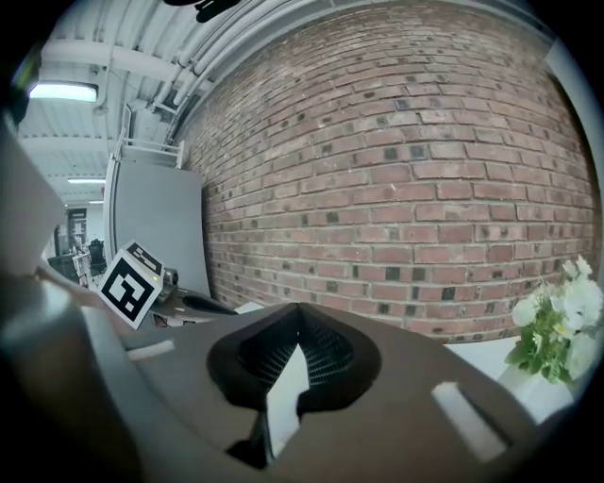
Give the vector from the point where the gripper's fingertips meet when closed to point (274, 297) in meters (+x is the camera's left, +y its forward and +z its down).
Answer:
(0.118, 0.503, 0.218)

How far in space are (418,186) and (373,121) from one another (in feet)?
0.81

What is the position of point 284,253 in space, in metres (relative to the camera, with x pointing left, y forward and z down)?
(0.069, 0.557, 0.062)

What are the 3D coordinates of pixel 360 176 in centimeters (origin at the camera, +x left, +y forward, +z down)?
(-17.8, 39.2, -18.3)

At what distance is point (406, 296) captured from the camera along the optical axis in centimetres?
35.2

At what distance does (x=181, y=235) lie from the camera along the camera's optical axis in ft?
2.18

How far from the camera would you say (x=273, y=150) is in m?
0.54

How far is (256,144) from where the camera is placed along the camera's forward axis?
1.939 feet

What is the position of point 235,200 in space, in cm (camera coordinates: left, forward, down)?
(34.4, 68.7, -19.3)

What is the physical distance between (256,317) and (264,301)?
64.5 cm

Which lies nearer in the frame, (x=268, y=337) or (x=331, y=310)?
(x=268, y=337)

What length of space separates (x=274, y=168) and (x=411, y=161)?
490mm

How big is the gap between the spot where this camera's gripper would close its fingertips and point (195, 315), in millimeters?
144

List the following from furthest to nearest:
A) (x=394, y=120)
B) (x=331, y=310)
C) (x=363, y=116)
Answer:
1. (x=363, y=116)
2. (x=394, y=120)
3. (x=331, y=310)

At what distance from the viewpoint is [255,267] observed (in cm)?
65.1

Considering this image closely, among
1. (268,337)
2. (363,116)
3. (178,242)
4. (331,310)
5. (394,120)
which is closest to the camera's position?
(268,337)

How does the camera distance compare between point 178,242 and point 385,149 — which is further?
point 178,242

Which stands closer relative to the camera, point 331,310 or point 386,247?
point 331,310

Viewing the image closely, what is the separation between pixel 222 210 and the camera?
0.76 metres

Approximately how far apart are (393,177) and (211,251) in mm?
1040

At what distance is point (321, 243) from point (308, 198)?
0.16 metres

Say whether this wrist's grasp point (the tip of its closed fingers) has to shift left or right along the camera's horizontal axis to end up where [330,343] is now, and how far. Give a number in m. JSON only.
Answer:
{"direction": "right", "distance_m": 0.022}

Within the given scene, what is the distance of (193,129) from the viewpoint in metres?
1.02

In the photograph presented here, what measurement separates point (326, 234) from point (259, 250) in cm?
32.5

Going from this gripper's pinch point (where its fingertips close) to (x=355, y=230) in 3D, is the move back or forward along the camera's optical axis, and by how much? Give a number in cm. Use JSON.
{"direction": "forward", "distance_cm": 31.0}

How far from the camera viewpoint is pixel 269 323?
69 millimetres

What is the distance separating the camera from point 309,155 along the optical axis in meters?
0.47
